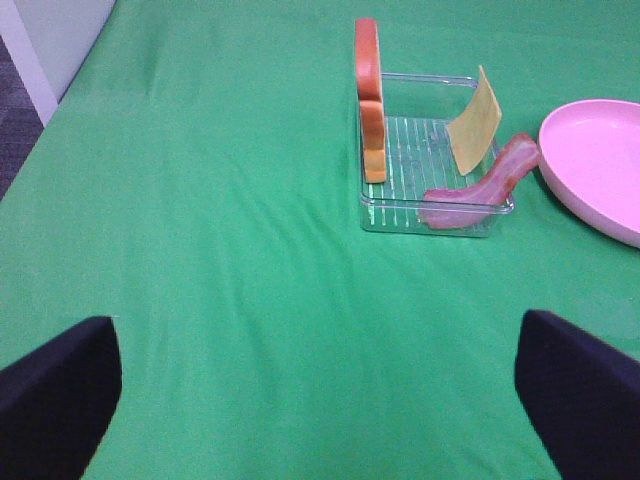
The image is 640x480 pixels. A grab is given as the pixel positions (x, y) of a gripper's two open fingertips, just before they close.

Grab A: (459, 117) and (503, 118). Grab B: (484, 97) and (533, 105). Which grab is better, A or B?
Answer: A

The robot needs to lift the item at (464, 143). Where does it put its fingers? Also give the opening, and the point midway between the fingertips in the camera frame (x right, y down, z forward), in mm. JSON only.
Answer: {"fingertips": [[465, 89], [493, 145]], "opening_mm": 90, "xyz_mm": [164, -104, 505]}

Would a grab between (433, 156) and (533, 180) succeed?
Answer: Yes

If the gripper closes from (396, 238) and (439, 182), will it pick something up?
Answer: Yes

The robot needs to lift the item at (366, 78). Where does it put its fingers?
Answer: [[399, 234], [431, 183]]

